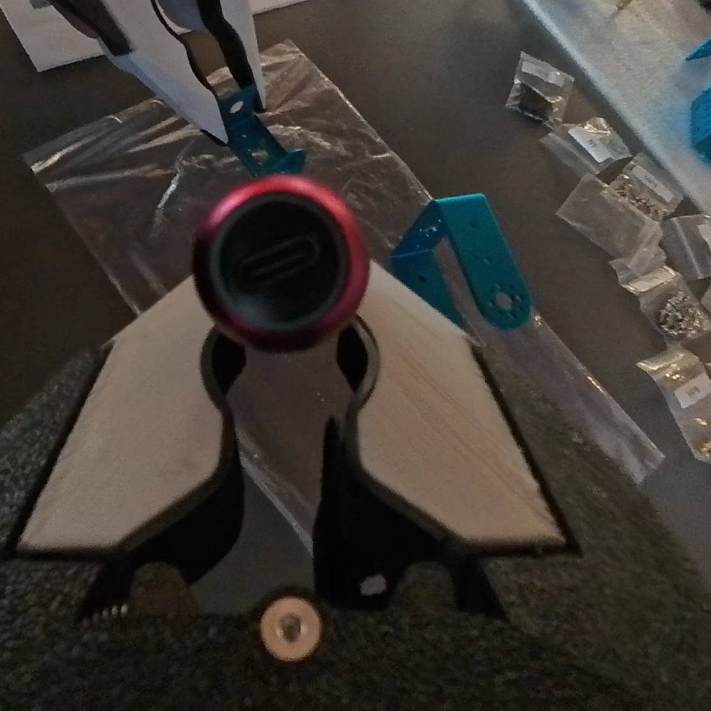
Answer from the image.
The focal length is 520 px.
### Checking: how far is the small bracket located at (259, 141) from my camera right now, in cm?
25.7 centimeters from the camera.

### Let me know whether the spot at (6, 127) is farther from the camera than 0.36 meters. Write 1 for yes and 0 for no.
0

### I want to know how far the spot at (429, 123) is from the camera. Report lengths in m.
Its depth is about 0.315 meters.

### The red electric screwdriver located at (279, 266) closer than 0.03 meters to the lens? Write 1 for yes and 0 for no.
0

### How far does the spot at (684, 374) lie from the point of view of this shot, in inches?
Approximately 12.1 inches.

